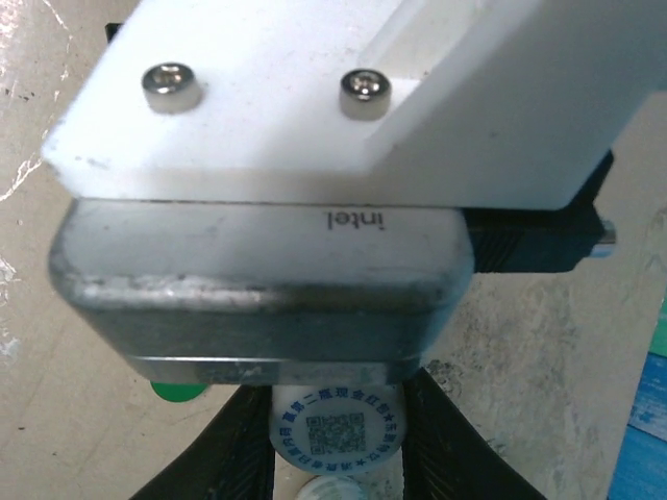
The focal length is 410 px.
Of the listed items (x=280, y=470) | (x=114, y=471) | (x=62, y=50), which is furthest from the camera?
(x=280, y=470)

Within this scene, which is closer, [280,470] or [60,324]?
[60,324]

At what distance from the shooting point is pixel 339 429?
0.265 ft

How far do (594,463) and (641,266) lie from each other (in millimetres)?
239

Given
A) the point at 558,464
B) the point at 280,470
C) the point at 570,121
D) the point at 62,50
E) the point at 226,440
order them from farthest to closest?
the point at 558,464 > the point at 280,470 > the point at 62,50 > the point at 226,440 > the point at 570,121

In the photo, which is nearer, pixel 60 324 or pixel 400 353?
pixel 400 353

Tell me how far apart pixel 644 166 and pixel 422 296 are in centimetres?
56.4

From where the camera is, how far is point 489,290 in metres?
0.386

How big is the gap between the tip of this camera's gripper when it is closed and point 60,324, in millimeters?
227

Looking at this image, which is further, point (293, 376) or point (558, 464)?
point (558, 464)

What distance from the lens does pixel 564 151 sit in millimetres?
35

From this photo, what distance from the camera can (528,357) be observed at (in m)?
0.416

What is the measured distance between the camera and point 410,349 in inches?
1.72

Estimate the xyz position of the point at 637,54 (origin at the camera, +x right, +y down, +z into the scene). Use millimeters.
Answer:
(22, -14, 29)

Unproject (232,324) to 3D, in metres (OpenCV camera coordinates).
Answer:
(-0.009, 0.007, 0.038)

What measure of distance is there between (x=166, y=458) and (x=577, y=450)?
0.444m

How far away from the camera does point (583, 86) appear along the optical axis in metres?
0.031

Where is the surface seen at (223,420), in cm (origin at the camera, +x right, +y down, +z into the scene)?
(-1.8, 2.9, 6.7)

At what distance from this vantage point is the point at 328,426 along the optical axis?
0.264ft

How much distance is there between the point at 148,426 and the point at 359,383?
27.5 centimetres

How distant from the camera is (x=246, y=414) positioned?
0.228 ft

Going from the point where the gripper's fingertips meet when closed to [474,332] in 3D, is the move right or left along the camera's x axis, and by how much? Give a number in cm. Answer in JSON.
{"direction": "right", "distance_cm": 13.1}

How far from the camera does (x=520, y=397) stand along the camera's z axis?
1.366 ft

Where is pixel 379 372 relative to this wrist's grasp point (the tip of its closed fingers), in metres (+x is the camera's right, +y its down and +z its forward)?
(0.004, -0.018, -0.046)

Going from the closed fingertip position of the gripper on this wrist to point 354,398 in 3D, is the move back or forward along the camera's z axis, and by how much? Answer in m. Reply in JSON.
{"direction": "back", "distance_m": 0.018}

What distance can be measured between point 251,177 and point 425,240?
0.66 inches
